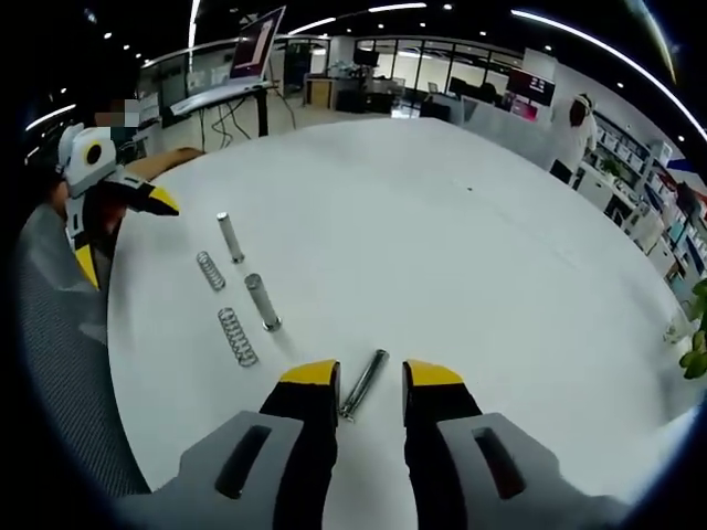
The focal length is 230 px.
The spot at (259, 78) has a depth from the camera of 426mm.
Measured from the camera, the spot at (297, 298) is 201mm away.
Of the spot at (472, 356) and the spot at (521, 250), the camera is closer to the spot at (472, 356).
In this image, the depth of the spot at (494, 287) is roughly 227mm.
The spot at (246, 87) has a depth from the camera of 419mm.
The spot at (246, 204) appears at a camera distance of 301mm.
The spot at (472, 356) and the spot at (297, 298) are 160mm apart.
